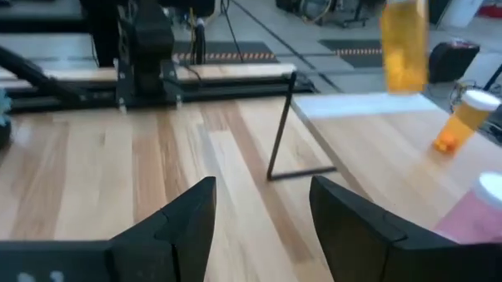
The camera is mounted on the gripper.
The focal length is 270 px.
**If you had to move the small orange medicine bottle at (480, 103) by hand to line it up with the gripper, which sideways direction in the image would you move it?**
left

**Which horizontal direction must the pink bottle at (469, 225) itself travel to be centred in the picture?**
left

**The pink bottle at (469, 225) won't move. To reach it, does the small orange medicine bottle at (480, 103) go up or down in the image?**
down

